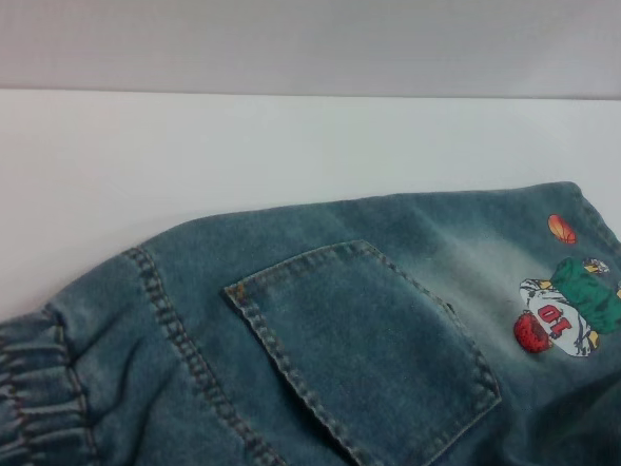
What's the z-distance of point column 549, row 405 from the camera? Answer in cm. Around 36.7 cm
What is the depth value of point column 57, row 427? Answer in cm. Around 22.3 cm
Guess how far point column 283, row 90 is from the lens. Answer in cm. Around 44.1 cm
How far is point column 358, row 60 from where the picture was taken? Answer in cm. Around 45.4 cm
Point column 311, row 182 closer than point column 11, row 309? No
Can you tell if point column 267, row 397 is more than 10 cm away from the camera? Yes
